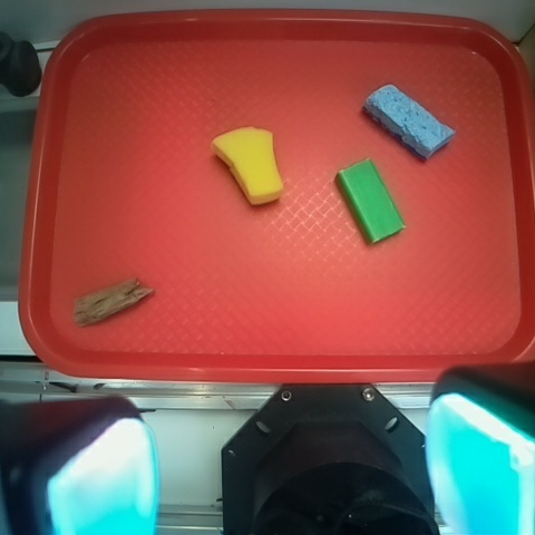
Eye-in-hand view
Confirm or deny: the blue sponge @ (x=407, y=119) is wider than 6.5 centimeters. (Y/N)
N
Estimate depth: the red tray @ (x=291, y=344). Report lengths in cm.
approximately 29.3 centimeters
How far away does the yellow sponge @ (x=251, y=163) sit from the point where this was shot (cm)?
approximately 29.0 centimeters
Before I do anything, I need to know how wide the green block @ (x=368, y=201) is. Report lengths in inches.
approximately 1.3 inches
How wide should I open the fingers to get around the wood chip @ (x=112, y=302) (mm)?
approximately 22 millimeters
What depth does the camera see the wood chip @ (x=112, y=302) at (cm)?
approximately 27.6 centimeters
